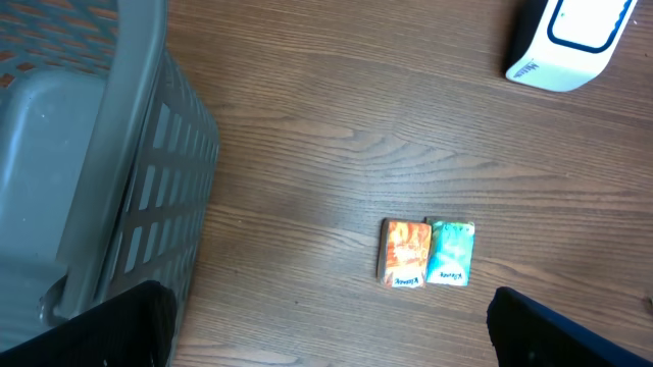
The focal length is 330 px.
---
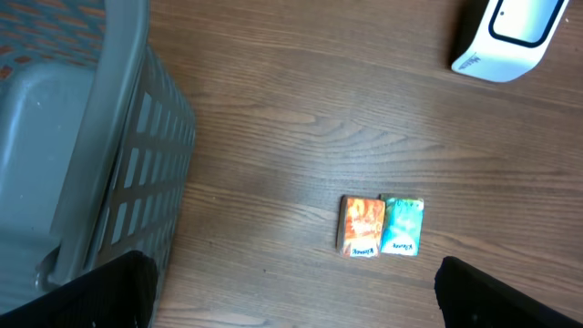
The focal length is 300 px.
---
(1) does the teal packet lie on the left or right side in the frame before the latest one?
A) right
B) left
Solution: A) right
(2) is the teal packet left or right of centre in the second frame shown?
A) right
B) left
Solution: A) right
